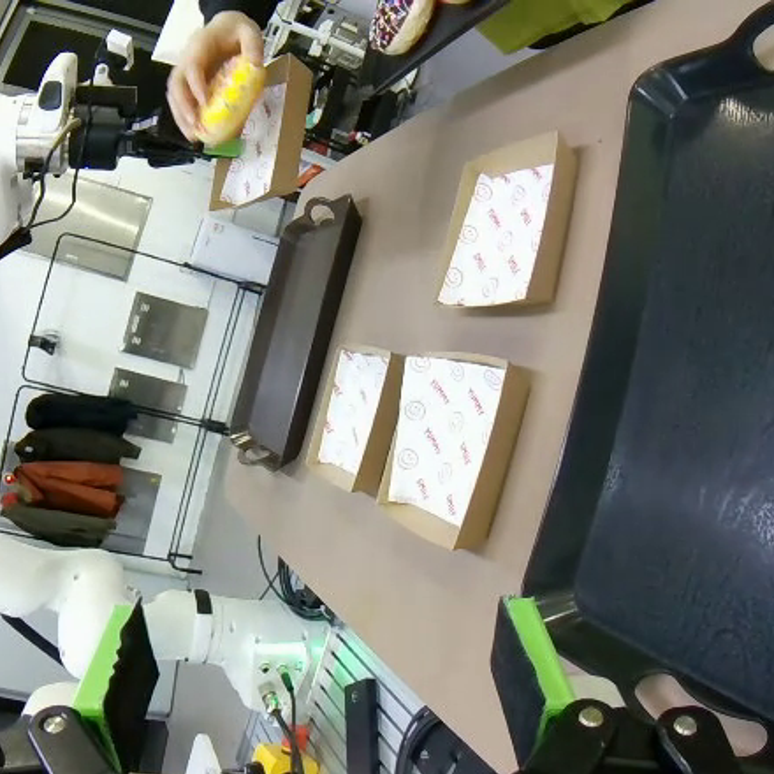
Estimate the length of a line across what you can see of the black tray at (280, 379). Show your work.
Actual span ≈ 41.8 cm
Edges: (258, 464), (328, 200)
Span in the image = √((328 - 258)² + (464 - 200)²) = 273 px
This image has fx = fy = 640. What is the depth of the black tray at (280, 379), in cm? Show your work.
Depth = focal length · actual span / span in the image = 640 · 41.8 / 273 = 98.0 cm
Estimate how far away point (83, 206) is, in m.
3.799
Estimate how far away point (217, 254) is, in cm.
413.2
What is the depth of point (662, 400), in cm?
33.4
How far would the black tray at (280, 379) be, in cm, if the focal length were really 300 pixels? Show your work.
Depth = focal length · actual span / span in the image = 300 · 41.8 / 273 = 45.9 cm
